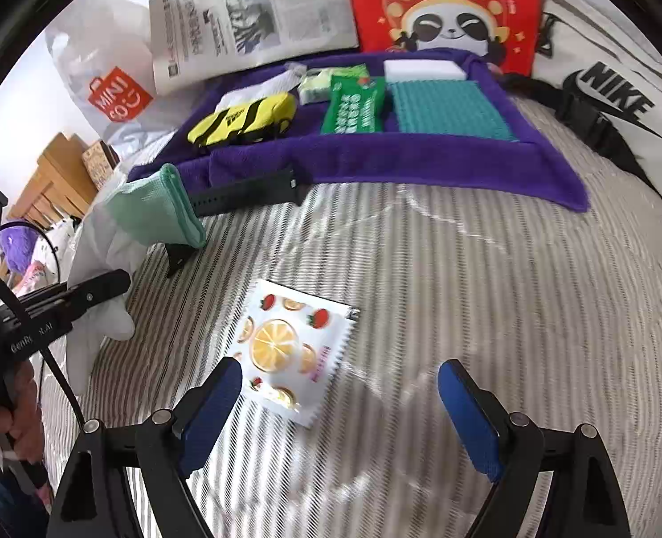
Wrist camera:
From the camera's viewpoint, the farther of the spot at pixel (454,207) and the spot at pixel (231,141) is the spot at pixel (231,141).
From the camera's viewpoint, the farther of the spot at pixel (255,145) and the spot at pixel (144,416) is the spot at pixel (255,145).
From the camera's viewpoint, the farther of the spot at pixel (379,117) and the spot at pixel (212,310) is the spot at pixel (379,117).
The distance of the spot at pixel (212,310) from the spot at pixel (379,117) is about 201 millimeters.
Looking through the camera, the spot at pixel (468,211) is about 158 millimeters away.
